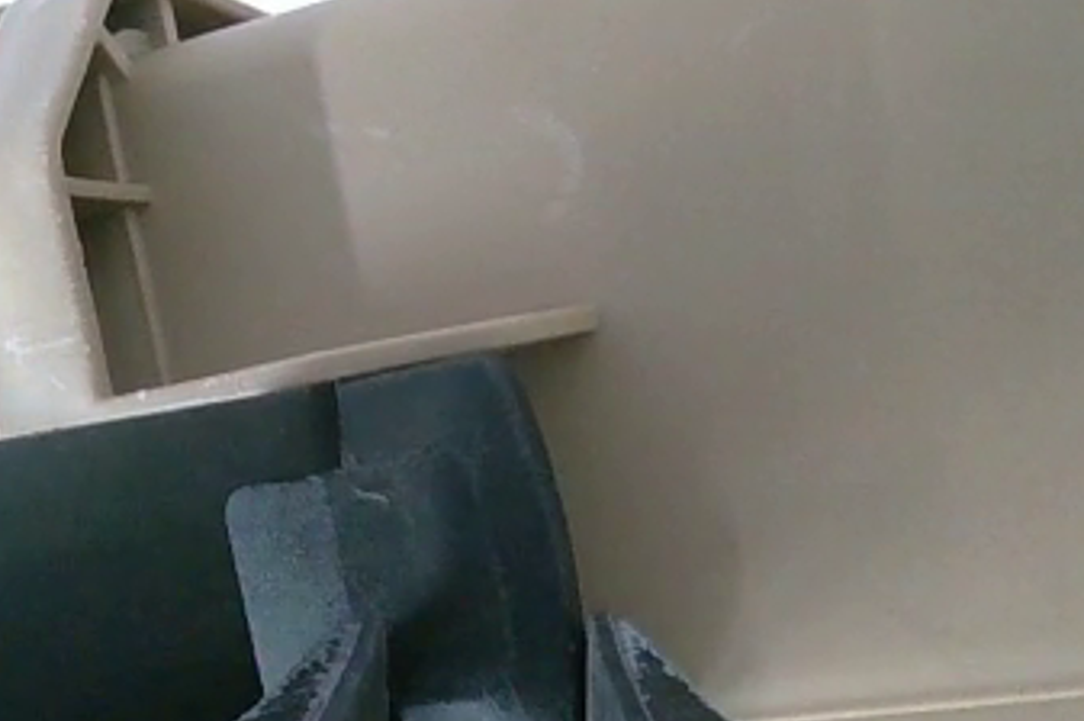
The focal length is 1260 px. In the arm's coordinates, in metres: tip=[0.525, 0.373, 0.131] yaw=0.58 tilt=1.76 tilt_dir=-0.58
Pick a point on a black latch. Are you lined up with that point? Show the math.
Black latch: pixel (439, 513)
Going straight down, the gripper lands at: (490, 641)
Error right in the image ≈ -0.009 m
Error up in the image ≈ -0.013 m (measured parallel to the ground, though from here the point appears above the landing spot)
Image right, in the arm's axes = (cos(yaw), sin(yaw)) = (cos(0.58), sin(0.58)) = (0.836, 0.548)
Image up, in the arm's axes = (-sin(yaw), cos(yaw)) = (-0.548, 0.836)
Move = error right × image right + error up × image up = -0.009 × (0.836, 0.548) + (-0.013) × (-0.548, 0.836) = (0.000, -0.016) m
Target = tip + move = (0.525, 0.373) + (0.000, -0.016) = (0.525, 0.357) m
Distance to move = √(0.000² + (-0.016)²) = 0.016 m
Lined up (within 0.02 m)? 0.016 < 0.02, so yes
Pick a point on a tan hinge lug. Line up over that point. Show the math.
Tan hinge lug: pixel (53, 201)
Going straight down, the gripper lands at: (490, 641)
Error right in the image ≈ -0.025 m
Error up in the image ≈ -0.058 m (measured parallel to the ground, though from here the point appears above the landing spot)
Image right, in the arm's axes = (cos(yaw), sin(yaw)) = (cos(0.58), sin(0.58)) = (0.836, 0.548)
Image up, in the arm's axes = (-sin(yaw), cos(yaw)) = (-0.548, 0.836)
Move = error right × image right + error up × image up = -0.025 × (0.836, 0.548) + (-0.058) × (-0.548, 0.836) = (0.011, -0.062) m
Target = tip + move = (0.525, 0.373) + (0.011, -0.062) = (0.536, 0.311) m
Distance to move = √(0.011² + (-0.062)²) = 0.063 m
Already lined up (within 0.02 m)? 0.063 ≥ 0.02, so no
